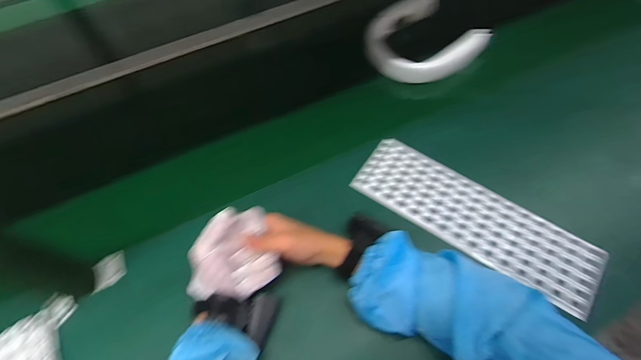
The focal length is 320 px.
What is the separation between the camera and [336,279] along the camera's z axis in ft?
1.44

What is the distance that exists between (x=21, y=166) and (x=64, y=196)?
0.07 metres

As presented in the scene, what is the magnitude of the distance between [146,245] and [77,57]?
1.05 meters

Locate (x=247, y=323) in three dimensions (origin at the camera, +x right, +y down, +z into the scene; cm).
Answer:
(-8.9, 17.7, 38.9)

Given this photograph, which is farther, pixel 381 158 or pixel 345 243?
pixel 381 158

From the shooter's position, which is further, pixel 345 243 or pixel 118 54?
pixel 118 54

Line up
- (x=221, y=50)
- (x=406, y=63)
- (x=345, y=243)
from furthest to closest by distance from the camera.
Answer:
(x=221, y=50)
(x=406, y=63)
(x=345, y=243)

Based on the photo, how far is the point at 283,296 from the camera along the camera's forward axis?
1.417 ft

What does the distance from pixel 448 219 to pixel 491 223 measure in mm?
62

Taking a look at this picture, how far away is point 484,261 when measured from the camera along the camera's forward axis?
0.45 meters

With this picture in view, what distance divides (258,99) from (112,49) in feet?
1.93

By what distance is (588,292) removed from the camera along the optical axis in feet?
1.38

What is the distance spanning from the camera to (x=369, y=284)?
0.37 meters

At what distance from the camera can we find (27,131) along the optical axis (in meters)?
0.47

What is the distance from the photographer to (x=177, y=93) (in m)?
0.90

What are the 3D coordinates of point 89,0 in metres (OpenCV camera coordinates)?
(-0.691, -0.536, 0.946)

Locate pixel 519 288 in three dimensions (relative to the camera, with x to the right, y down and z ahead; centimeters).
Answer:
(23.3, 12.8, 37.1)

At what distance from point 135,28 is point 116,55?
113 millimetres

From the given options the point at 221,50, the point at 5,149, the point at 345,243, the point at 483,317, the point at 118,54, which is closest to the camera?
the point at 483,317

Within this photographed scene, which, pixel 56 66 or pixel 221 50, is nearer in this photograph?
pixel 221 50

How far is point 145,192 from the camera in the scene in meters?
0.60

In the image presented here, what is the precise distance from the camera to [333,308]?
43.5 cm

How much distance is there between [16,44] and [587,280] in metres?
1.65
